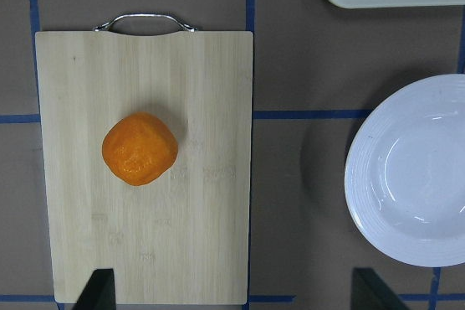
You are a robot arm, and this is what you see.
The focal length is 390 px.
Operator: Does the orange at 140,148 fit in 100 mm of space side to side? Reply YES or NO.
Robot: YES.
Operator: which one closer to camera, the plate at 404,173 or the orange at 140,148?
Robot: The orange, it seems.
